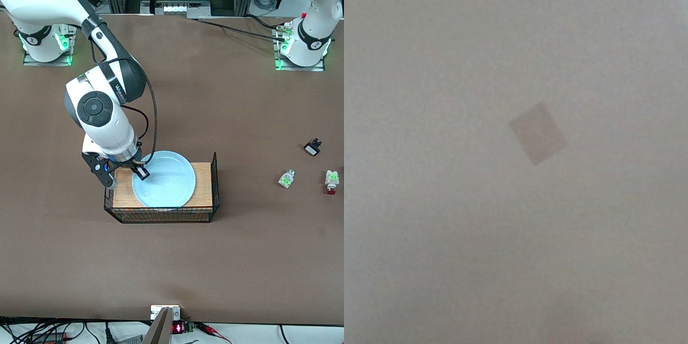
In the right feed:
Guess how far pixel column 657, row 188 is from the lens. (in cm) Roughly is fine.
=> 40
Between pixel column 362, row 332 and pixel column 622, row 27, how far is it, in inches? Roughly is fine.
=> 10
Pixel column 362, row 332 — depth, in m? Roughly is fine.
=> 0.43
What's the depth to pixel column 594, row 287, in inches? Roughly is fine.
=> 16
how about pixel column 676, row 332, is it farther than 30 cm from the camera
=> yep
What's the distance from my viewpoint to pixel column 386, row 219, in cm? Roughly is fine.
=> 42
